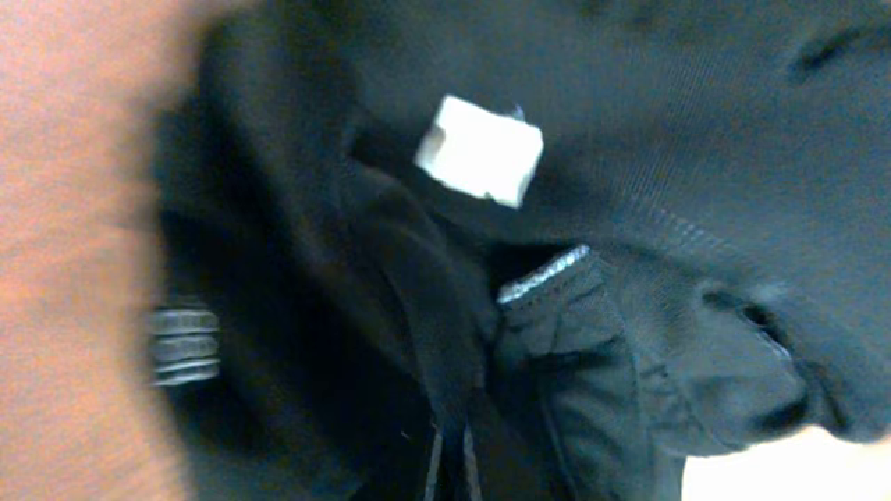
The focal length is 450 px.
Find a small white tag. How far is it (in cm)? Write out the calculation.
Position in the image: (481, 148)
Edge pixels: (428, 133), (534, 170)
Size in pixels = sqrt((534 - 428)**2 + (170 - 133)**2) = 112 px
Actual size ~ 3.4 cm
Depth = focal length * actual size / size in pixels = 450 * 3.4 / 112 = 13.7 cm
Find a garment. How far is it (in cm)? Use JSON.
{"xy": [694, 343], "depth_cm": 12.7}
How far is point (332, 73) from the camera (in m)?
0.14
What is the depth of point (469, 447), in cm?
6.9
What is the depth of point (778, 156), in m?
0.12
